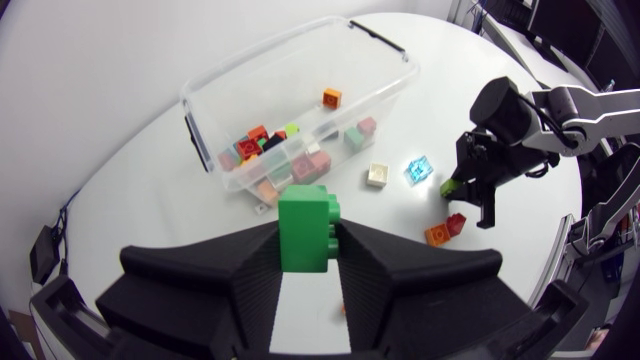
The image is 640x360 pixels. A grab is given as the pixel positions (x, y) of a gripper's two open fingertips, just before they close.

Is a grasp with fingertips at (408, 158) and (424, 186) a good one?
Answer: Yes

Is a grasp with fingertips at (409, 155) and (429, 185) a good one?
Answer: Yes

